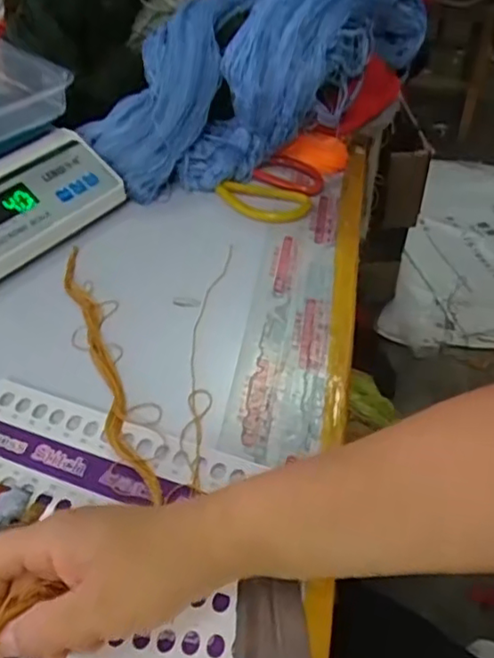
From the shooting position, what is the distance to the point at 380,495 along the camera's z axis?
31.1cm

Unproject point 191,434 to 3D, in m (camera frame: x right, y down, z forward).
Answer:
(-0.038, 0.072, 0.436)

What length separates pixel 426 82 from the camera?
66.30 inches

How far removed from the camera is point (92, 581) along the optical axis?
297 mm

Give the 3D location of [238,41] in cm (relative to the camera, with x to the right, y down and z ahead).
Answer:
(-0.9, -27.8, 59.6)

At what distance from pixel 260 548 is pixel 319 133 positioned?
18.18 inches

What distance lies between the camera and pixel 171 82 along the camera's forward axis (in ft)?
1.959

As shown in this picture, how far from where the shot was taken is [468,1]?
165.1 centimetres

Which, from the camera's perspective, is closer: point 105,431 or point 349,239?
point 105,431

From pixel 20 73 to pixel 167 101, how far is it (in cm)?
16.4

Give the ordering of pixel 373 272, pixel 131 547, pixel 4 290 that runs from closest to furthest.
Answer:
pixel 131 547
pixel 4 290
pixel 373 272

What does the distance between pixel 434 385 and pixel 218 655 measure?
0.961 meters

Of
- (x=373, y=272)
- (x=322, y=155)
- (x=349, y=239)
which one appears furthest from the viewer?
(x=373, y=272)

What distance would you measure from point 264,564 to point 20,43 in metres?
0.548

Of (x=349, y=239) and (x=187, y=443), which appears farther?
(x=349, y=239)

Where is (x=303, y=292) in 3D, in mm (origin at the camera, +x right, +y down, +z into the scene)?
(49, -32, 542)

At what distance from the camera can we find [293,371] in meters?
0.477

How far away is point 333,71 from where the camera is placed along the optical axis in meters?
0.598

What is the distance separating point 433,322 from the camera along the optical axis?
133.7 centimetres

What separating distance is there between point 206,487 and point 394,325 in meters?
0.960

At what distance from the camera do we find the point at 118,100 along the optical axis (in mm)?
622

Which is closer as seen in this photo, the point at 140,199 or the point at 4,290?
the point at 4,290

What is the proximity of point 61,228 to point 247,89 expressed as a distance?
8.87 inches
